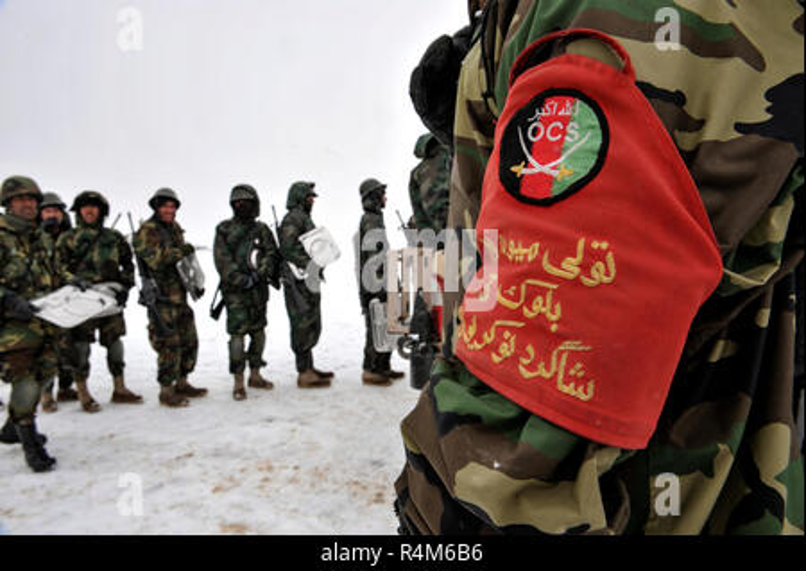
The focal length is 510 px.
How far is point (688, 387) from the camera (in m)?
1.171
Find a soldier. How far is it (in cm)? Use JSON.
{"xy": [169, 301], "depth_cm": 421.4}
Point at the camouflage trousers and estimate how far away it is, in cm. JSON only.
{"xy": [305, 326], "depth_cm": 457.1}
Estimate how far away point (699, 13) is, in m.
1.103
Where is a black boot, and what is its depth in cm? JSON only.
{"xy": [34, 448], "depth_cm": 311.1}
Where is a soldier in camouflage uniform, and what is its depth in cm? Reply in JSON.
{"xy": [88, 271], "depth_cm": 410.7}
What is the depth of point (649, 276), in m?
1.069
